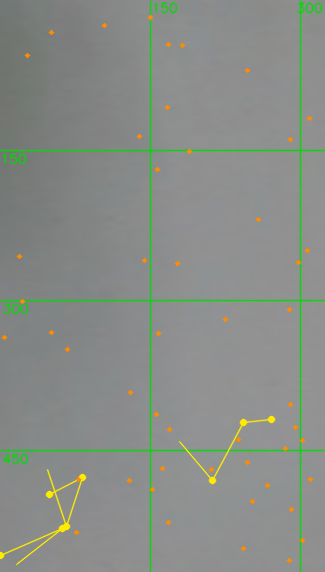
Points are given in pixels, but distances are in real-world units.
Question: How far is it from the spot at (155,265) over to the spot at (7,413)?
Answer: 2 inches.

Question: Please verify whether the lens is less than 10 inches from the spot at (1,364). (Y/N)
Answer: Y.

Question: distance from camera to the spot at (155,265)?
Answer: 8 inches.

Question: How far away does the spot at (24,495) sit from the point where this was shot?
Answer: 7 inches.

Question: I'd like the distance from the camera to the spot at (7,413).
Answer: 7 inches.

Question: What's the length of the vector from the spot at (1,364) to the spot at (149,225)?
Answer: 2 inches.

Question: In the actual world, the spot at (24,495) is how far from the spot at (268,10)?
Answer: 6 inches.

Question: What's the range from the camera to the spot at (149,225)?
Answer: 7 inches.

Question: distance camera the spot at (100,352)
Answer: 7 inches.

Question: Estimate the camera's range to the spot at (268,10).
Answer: 8 inches.

